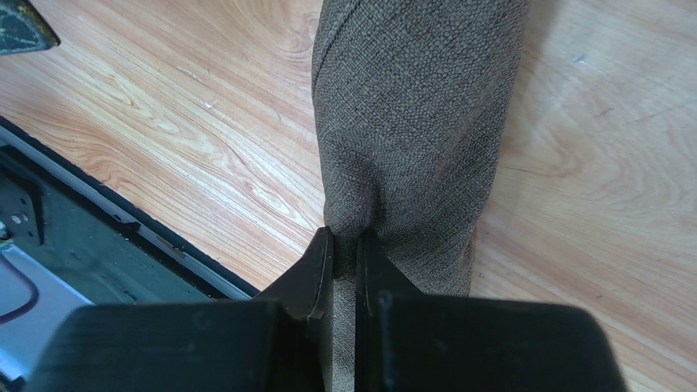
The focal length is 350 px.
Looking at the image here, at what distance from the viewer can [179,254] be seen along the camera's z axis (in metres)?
0.277

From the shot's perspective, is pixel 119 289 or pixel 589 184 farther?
pixel 119 289

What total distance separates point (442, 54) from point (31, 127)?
30.9cm

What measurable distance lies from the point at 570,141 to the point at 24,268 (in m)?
0.494

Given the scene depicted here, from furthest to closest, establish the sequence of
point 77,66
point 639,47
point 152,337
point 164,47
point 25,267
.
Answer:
point 25,267, point 77,66, point 164,47, point 639,47, point 152,337

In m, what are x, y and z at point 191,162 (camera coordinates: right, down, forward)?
(-0.091, -0.019, 0.209)

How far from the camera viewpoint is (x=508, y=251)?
153 millimetres

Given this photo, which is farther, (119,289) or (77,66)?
(119,289)

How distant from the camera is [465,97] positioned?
0.362 feet

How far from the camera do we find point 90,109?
0.738 ft

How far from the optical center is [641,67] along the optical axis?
10.9 cm

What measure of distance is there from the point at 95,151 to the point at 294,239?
0.161m

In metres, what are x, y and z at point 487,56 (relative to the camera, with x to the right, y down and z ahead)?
(0.043, -0.041, 0.105)

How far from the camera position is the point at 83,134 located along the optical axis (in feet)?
0.787

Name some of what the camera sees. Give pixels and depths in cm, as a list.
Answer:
- rolled napkin (417, 106): 11.1 cm
- counter (613, 164): 12.3 cm

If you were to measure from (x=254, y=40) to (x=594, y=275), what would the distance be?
17.7 cm

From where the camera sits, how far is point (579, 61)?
0.114 meters

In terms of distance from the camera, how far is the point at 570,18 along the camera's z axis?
0.110 m
